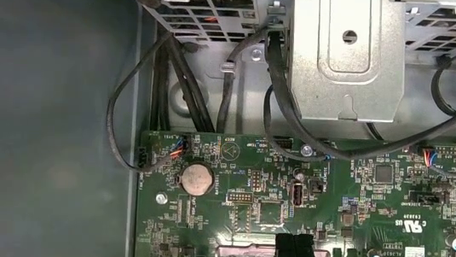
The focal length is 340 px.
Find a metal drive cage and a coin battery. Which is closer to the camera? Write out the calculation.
Metal drive cage: at (345, 19), depth ≈ 14.5 cm
Coin battery: at (194, 178), depth ≈ 21.7 cm
Depths: 14.5 < 21.7
Answer: metal drive cage
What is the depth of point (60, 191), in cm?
14.2
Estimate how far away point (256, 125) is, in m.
0.24
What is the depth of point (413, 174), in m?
0.22
